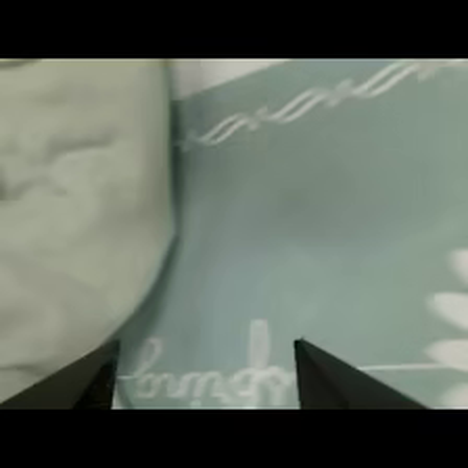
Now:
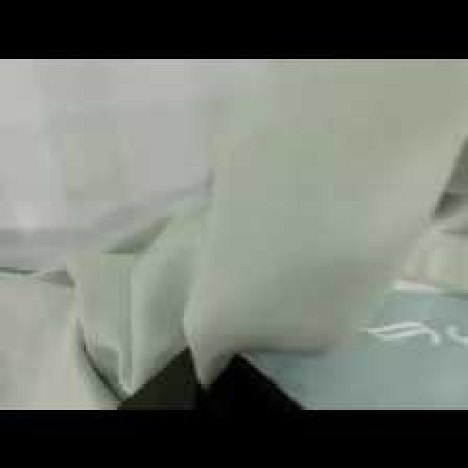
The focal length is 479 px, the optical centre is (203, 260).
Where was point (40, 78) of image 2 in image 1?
out of view
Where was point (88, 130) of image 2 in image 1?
out of view
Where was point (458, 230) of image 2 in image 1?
out of view
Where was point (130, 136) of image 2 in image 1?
out of view
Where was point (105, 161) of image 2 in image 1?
out of view
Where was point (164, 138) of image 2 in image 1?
out of view
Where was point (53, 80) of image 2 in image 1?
out of view
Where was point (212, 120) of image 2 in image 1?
out of view
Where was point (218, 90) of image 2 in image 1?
out of view
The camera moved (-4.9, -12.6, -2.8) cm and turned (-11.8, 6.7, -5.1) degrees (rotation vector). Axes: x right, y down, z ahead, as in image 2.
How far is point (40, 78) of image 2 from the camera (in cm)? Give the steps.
In image 1: out of view, so can't triangulate
Depth by eye ≈ 21.7 cm
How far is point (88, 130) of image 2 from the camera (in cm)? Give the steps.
In image 1: out of view, so can't triangulate
Depth by eye ≈ 21.9 cm
